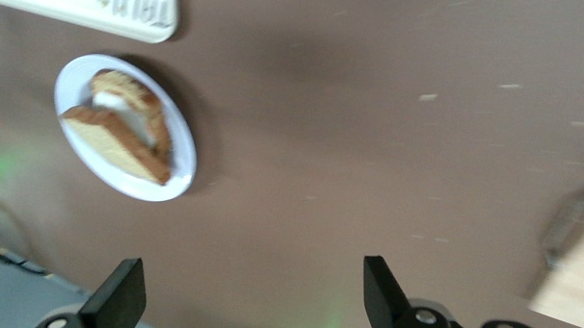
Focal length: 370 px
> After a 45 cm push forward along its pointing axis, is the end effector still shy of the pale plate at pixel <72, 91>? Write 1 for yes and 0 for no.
0
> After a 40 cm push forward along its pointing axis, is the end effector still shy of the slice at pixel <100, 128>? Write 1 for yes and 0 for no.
0
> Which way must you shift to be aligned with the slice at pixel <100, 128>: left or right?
Left
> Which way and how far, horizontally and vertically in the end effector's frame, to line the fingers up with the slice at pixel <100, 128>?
18.4 cm to the left, then 3.0 cm up
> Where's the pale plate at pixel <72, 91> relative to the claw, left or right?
Left
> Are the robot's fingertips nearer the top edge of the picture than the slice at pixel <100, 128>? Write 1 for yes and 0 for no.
0
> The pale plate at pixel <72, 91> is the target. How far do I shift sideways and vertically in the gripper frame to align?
26.1 cm to the left, then 6.9 cm up
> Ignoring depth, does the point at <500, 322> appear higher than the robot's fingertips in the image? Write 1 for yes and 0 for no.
0
